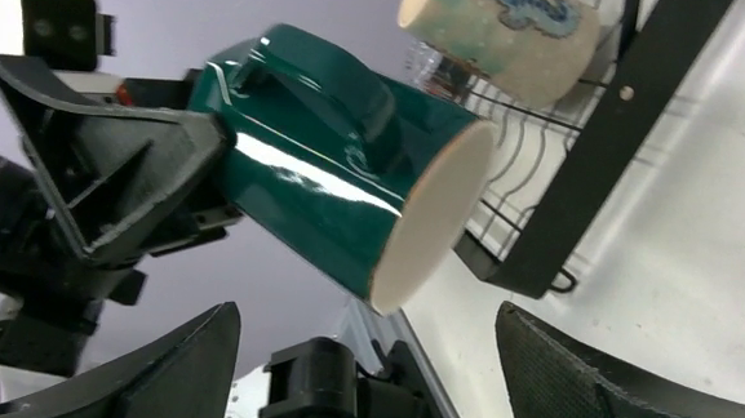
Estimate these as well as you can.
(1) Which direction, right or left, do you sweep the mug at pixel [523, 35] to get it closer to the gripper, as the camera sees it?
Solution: Left.
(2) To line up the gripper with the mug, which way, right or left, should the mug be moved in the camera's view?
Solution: Left.
